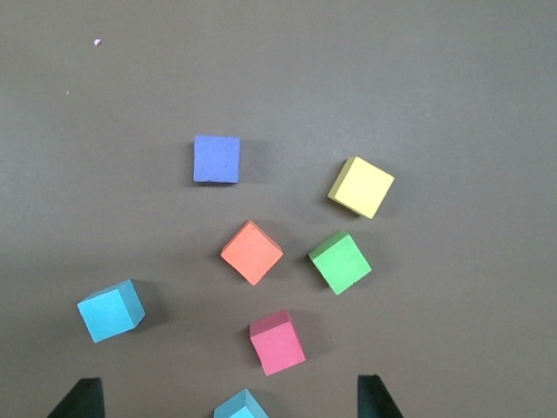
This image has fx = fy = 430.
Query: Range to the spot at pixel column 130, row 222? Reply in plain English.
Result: Depth: 61.9 cm.
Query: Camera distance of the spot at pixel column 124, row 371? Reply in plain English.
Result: Looks like 62.9 cm.
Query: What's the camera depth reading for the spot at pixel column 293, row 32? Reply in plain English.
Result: It's about 61.3 cm away.
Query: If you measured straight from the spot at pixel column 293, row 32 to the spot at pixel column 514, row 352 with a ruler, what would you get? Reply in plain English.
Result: About 57.3 cm apart.
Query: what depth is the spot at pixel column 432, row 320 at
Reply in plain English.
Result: 64.6 cm, roughly.
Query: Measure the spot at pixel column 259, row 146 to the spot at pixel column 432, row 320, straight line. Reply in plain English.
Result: About 36.4 cm, straight-line.
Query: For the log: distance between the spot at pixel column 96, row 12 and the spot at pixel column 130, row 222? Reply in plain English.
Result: They're about 29.8 cm apart.
